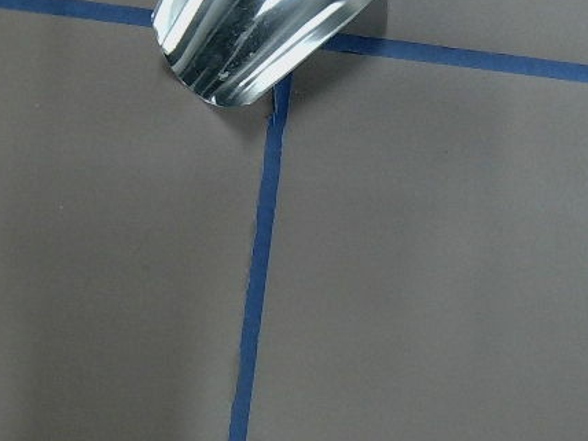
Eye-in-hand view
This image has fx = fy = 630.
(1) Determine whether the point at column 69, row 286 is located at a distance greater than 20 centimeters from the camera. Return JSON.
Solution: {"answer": true}
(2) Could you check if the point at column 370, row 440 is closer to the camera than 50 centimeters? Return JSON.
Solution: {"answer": true}
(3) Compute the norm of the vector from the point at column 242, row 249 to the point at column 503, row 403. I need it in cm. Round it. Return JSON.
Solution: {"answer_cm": 17}
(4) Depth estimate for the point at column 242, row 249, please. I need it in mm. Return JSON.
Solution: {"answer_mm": 355}
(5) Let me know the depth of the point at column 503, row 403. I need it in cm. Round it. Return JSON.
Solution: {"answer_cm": 36}
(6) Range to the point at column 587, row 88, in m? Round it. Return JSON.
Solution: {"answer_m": 0.36}
